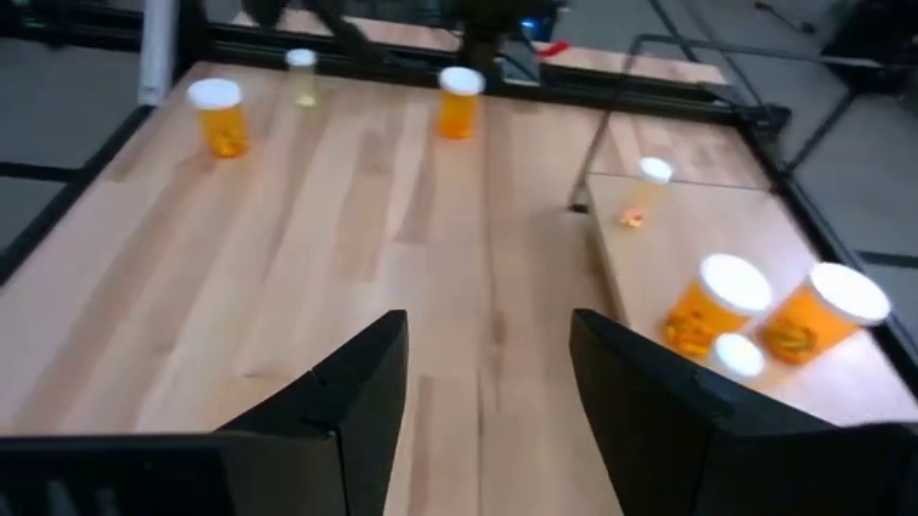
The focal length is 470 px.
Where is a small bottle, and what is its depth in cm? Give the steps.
Position in the image: (301, 58)
Edges: (301, 49), (301, 105)
Size in the image = 105 − 49 = 56 px
True size ≈ 6.3 cm
Distance = focal length × true size ÷ size in the image = 470 × 6.3 ÷ 56 = 52.9 cm
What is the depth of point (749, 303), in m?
0.276
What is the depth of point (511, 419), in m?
0.327
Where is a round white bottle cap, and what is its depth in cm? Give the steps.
Position in the image: (461, 79)
Edges: (439, 81), (484, 81)
Size in the image = 484 − 439 = 45 px
True size ≈ 4.9 cm
Distance = focal length × true size ÷ size in the image = 470 × 4.9 ÷ 45 = 51.2 cm
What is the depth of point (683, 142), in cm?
59.9
